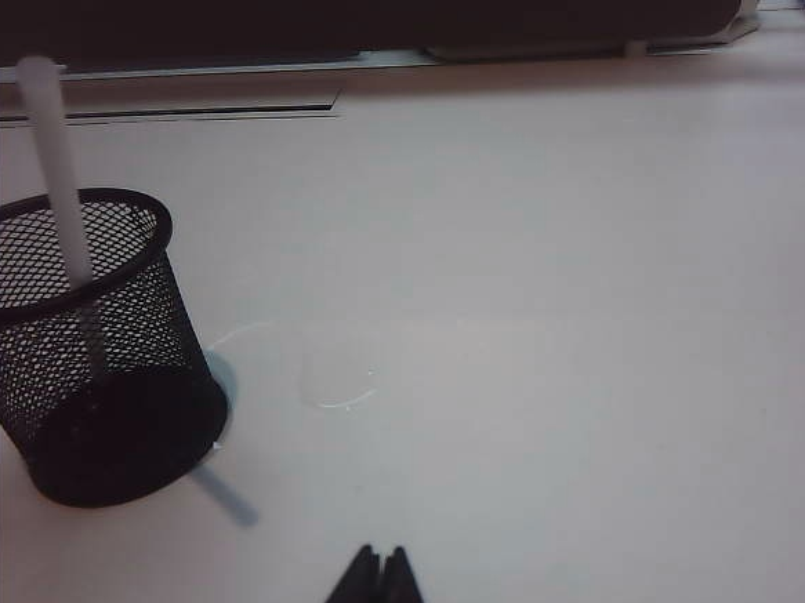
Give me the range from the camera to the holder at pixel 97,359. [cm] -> 23.4
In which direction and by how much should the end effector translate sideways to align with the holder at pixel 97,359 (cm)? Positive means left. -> +12.2
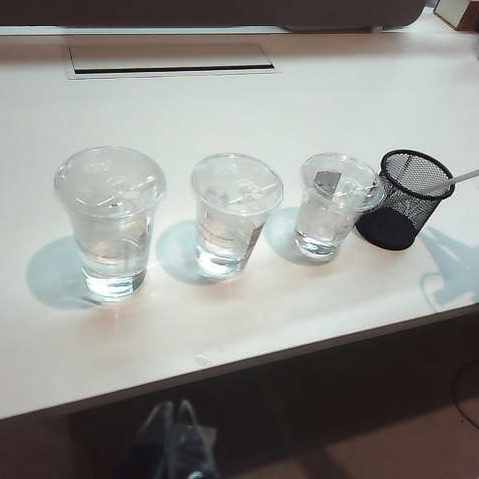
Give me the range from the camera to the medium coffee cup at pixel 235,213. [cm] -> 43.7
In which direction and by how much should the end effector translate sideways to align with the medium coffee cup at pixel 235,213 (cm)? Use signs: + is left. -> -2.1
